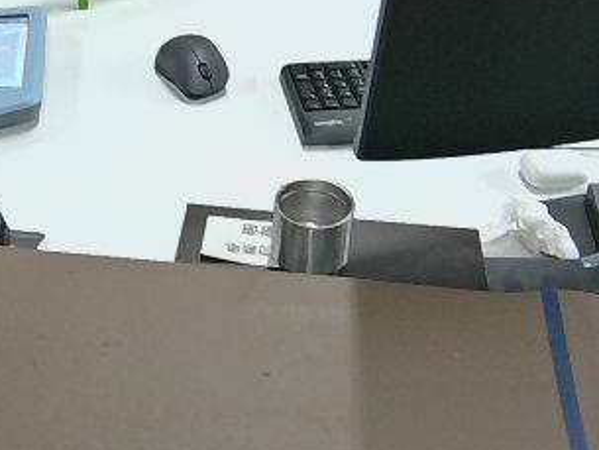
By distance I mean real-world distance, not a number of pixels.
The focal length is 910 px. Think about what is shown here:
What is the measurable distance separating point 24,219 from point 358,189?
30.9 cm

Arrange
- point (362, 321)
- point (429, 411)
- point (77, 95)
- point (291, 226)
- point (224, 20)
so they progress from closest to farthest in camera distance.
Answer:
point (429, 411) → point (362, 321) → point (291, 226) → point (77, 95) → point (224, 20)

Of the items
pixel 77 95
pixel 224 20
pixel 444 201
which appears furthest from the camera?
pixel 224 20

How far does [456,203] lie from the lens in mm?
858

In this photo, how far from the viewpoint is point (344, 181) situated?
2.844 feet

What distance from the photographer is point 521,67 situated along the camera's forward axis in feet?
2.08

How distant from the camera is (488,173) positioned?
89.3 centimetres

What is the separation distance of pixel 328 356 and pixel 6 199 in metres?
0.39

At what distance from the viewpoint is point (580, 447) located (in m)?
0.53

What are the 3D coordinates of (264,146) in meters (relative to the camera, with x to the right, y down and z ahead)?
(-0.035, -0.078, 0.899)

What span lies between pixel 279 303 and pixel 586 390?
18.4cm

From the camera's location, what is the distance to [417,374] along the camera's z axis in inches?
22.06

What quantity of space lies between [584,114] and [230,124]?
36.4cm

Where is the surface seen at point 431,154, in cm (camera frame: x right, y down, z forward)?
(9.4, -5.1, 66.9)

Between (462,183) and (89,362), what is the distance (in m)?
0.45

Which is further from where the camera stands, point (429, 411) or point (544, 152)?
point (544, 152)

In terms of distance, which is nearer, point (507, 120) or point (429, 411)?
point (429, 411)

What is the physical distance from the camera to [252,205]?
82.9 centimetres

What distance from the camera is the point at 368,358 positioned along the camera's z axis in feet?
1.86

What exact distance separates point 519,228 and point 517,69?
0.582 feet

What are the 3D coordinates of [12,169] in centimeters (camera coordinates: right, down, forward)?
(-27.3, -5.1, 84.2)

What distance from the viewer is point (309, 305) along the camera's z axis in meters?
0.59
